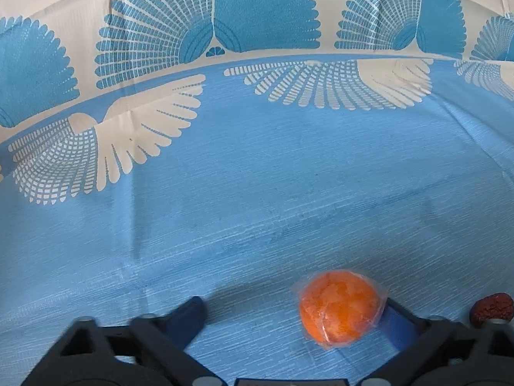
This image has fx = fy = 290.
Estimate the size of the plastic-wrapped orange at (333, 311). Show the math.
Actual span ≈ 3.7 cm
Edge pixels: (309, 335), (366, 279)
Apparent span = √((366 - 309)² + (335 - 279)²) = 80 px
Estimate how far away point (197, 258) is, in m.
0.166
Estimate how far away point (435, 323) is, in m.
0.090
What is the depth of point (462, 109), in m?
0.262
